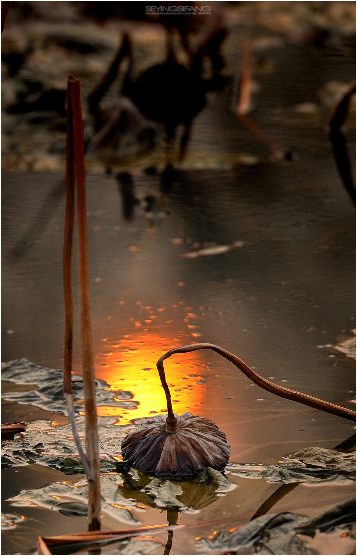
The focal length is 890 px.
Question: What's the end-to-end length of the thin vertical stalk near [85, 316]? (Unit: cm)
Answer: 37.0

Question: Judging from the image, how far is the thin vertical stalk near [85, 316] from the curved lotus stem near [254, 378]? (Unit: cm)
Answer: 22.0

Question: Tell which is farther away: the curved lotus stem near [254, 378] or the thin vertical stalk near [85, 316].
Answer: curved lotus stem

